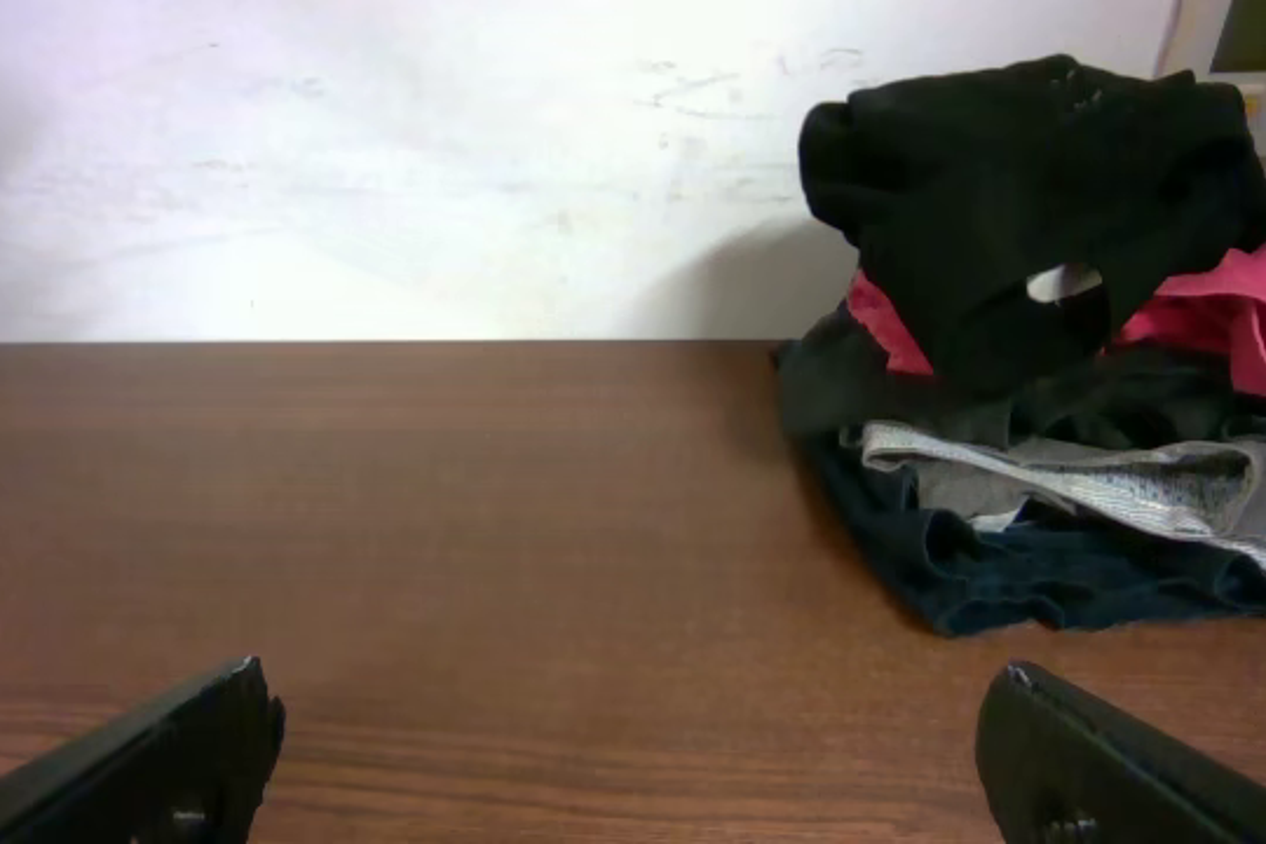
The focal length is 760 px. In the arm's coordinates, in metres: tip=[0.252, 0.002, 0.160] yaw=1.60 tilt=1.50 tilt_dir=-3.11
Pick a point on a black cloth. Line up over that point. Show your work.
Black cloth: at (1025, 167)
Going straight down, the gripper lands: below the image
Offset right in the image ≈ 0.171 m
Offset up in the image ≈ 0.271 m
Image right, in the arm's axes = (cos(yaw), sin(yaw)) = (cos(1.60), sin(1.60)) = (-0.029, 1.000)
Image up, in the arm's axes = (-sin(yaw), cos(yaw)) = (-1.000, -0.029)
Move = offset right × image right + offset up × image up = 0.171 × (-0.029, 1.000) + 0.271 × (-1.000, -0.029) = (-0.276, 0.163) m
Goal = tip + move = (0.252, 0.002) + (-0.276, 0.163) = (-0.024, 0.165) m
Length of the move = √((-0.276)² + 0.163²) = 0.321 m
Lined up before moving (within 0.02 m)? 0.321 ≥ 0.02, so no
